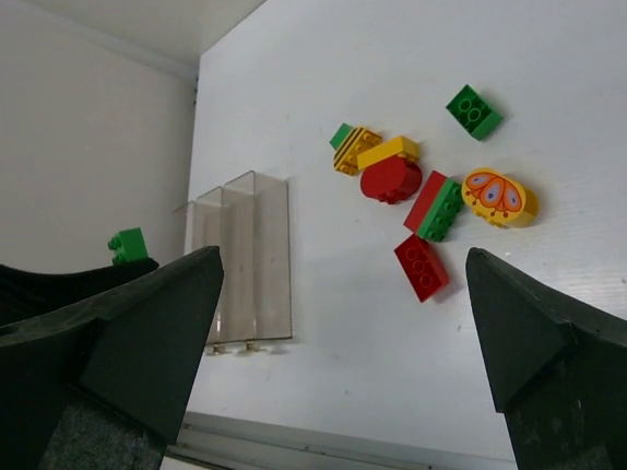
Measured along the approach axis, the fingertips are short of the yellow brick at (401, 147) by 259 millimetres.
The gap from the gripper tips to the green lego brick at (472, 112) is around 313 millimetres.
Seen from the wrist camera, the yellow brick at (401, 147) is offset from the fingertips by 49 millimetres right.
